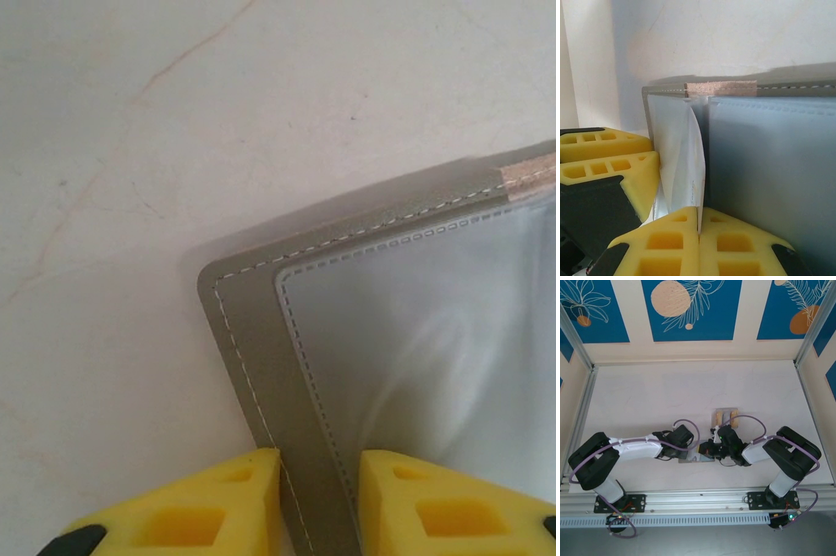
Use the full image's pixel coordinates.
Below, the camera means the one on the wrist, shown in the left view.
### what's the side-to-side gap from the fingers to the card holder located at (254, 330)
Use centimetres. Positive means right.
-1.3

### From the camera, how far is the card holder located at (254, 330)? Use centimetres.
8.8

